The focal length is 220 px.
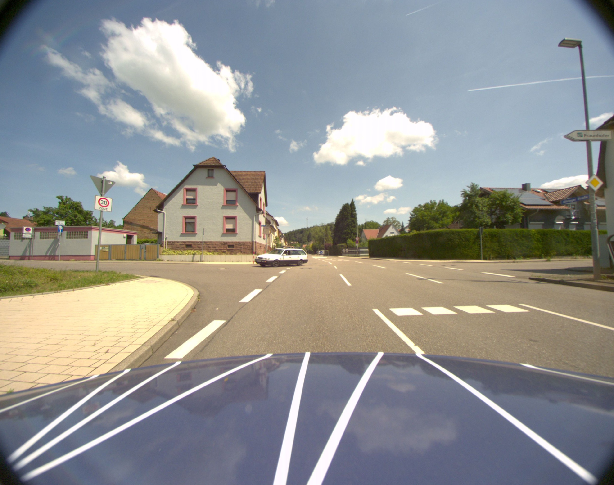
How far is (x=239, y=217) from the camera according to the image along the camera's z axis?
2154cm

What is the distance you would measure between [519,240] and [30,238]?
46704 millimetres

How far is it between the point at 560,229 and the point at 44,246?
54070mm

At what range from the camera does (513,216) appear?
22.1 metres

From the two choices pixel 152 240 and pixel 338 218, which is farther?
pixel 338 218

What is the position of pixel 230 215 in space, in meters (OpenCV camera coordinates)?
(-7.77, -2.95, 21.49)

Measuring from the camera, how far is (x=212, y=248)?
69.6 ft

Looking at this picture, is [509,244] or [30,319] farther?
[509,244]

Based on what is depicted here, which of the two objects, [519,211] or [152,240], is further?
[152,240]

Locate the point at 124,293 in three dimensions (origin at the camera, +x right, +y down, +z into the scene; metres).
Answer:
(-5.92, 1.56, 6.93)

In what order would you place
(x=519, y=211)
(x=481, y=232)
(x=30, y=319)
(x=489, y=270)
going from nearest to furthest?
(x=30, y=319)
(x=489, y=270)
(x=481, y=232)
(x=519, y=211)

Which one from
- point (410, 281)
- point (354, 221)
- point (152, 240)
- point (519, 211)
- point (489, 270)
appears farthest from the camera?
point (354, 221)

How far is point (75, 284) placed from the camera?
745cm

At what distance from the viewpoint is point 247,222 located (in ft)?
70.6

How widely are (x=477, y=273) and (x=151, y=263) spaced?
24.6 meters

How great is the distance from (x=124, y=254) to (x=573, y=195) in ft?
157

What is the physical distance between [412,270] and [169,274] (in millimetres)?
15007

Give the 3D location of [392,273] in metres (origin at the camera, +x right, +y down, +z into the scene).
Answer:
(5.20, 1.74, 13.35)

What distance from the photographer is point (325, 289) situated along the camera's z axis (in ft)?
28.2

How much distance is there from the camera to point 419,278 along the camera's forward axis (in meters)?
11.1

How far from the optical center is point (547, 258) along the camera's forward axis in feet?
69.3

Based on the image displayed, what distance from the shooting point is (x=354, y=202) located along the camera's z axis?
56939mm

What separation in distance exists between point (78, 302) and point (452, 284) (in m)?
12.6
